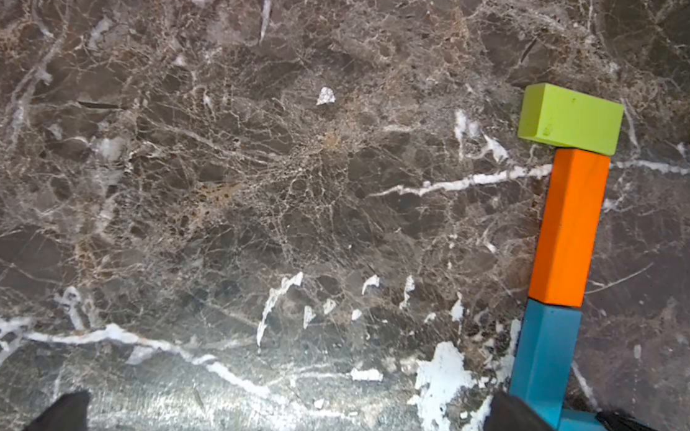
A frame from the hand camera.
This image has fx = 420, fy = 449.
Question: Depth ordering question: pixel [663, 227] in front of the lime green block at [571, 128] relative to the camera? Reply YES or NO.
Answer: NO.

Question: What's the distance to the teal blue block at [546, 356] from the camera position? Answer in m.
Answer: 0.283 m.

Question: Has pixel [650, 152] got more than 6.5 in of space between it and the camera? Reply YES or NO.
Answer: YES.

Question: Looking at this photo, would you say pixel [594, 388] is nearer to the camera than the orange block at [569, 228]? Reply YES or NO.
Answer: NO.

